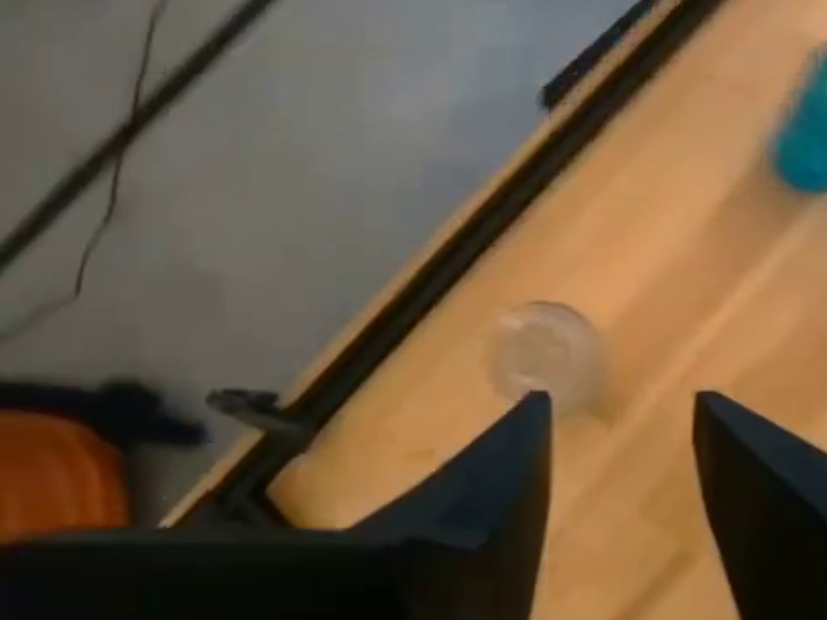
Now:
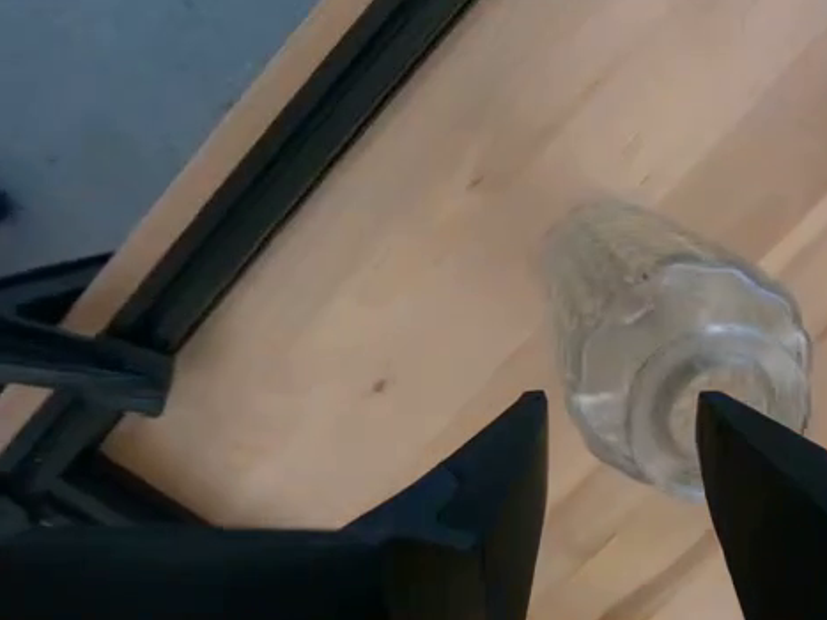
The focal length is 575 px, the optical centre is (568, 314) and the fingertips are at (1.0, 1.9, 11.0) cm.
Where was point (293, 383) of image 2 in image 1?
[376, 450]
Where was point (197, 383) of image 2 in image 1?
[325, 448]
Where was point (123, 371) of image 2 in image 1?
[296, 421]
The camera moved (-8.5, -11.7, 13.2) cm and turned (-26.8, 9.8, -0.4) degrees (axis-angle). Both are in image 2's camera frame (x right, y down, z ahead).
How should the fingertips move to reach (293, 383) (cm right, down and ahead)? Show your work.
Same point in image 1: (376, 450)
Lens distortion: small
Without the rotation = (376, 450) rotated by (26.8, -9.8, 0.4) degrees = (257, 173)
Shift in y = 173 − 383 = -210 px
Pixels from centre = 173 − 314 = -141 px
Depth = (focal length × move down − pixels from centre × move ahead) / shift = (575 × (-11.7) − (-141) × 13.2) / (-210) = (-6727.5 − (-1861.2)) / (-210) = -4866.3 / (-210) = 23.2 cm
Right of the camera = (x − centre x) × depth / focal length = (293 − 568) × 23.2 / 575 = -11.1 cm
Down from the camera = (y − centre y) × depth / focal length = (383 − 314) × 23.2 / 575 = 2.8 cm
From the fingertips = (right, down, depth) − fingertips = (-11.1, 2.8, 23.2) − (1.0, 1.9, 11.0) = (-12.1, 0.9, 12.2) cm
Is that point where the fingertips would close? no
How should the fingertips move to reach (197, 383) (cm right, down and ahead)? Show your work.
Same point in image 1: (325, 448)
Lens distortion: small
Without the rotation = (325, 448) rotated by (26.8, -9.8, 0.4) degrees = (197, 171)
Shift in y = 171 − 383 = -212 px
Pixels from centre = 171 − 314 = -143 px
Depth = (focal length × move down − pixels from centre × move ahead) / shift = (575 × (-11.7) − (-143) × 13.2) / (-212) = (-6727.5 − (-1887.6)) / (-212) = -4839.9 / (-212) = 22.8 cm
Right of the camera ≈ -14.9 cm
Down from the camera ≈ 2.8 cm
From the fingertips = (right, down, depth) − fingertips = (-14.9, 2.8, 22.8) − (1.0, 1.9, 11.0) = (-15.9, 0.9, 11.8) cm
Is that point where the fingertips would close? no
